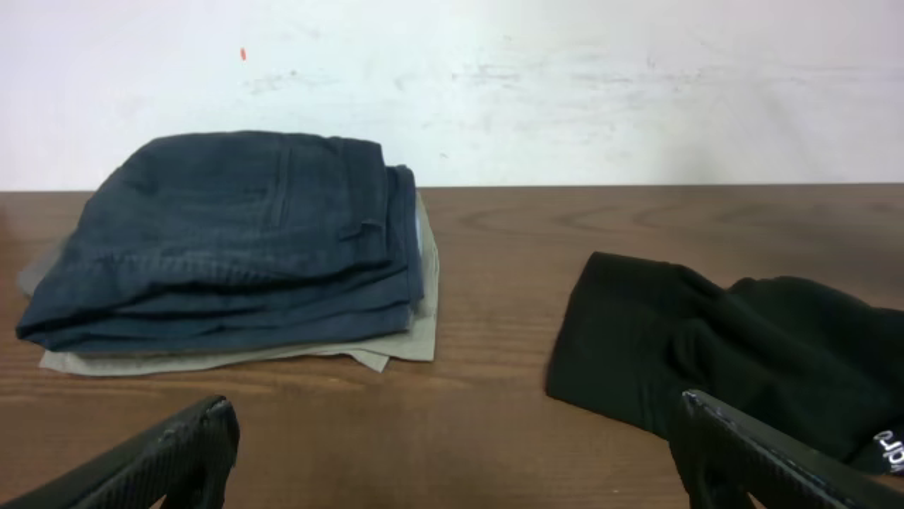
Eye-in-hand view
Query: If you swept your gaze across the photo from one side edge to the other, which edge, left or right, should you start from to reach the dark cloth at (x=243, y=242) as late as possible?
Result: right
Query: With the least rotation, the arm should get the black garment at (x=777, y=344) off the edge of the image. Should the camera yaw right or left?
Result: left
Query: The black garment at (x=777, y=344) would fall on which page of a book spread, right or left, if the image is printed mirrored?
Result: left
